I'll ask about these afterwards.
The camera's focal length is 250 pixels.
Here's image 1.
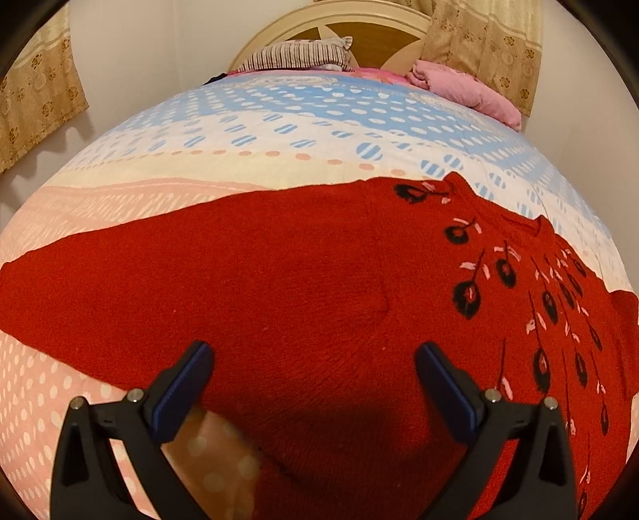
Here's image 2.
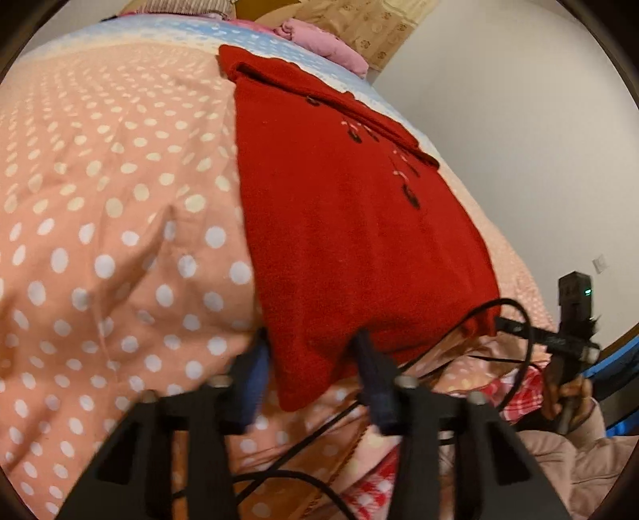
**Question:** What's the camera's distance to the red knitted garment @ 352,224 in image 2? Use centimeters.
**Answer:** 14

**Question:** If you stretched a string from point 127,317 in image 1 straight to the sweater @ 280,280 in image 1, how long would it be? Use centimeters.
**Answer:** 9

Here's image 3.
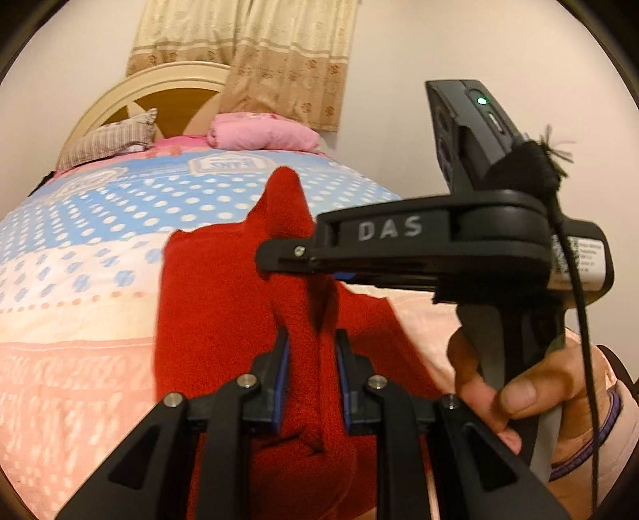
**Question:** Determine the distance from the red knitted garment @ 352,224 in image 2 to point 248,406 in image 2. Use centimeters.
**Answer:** 11

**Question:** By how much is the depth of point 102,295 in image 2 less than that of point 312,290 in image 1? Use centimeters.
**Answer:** 5

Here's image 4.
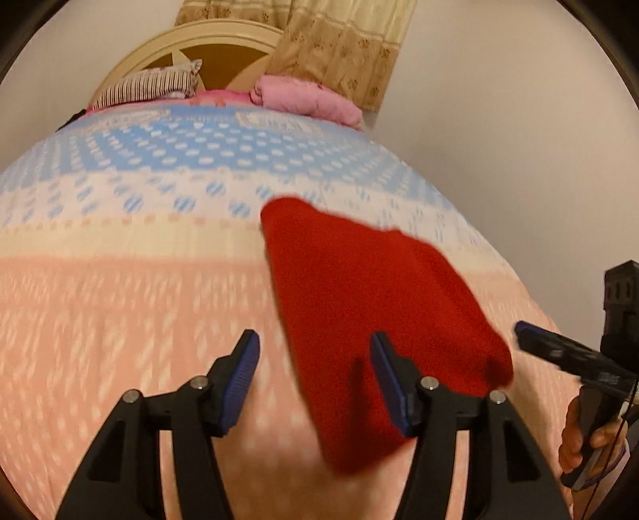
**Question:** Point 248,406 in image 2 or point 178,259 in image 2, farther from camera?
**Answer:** point 178,259 in image 2

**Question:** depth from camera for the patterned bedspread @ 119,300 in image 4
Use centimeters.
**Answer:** 17

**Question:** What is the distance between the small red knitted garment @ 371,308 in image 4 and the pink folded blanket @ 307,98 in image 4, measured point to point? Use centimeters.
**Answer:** 112

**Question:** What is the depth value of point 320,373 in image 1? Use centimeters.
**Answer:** 10

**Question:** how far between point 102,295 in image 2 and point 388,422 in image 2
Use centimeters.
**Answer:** 12

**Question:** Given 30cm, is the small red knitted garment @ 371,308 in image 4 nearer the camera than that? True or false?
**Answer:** true

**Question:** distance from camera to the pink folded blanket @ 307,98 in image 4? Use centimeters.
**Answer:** 93

